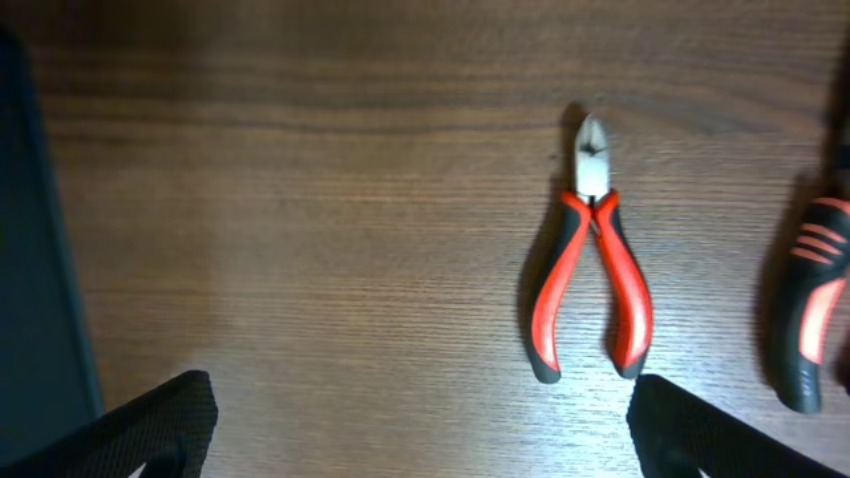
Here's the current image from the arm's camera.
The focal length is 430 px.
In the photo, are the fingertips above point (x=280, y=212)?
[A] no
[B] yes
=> A
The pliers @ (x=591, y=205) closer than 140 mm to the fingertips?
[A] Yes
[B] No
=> A
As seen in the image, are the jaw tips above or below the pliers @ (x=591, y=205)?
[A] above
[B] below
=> B
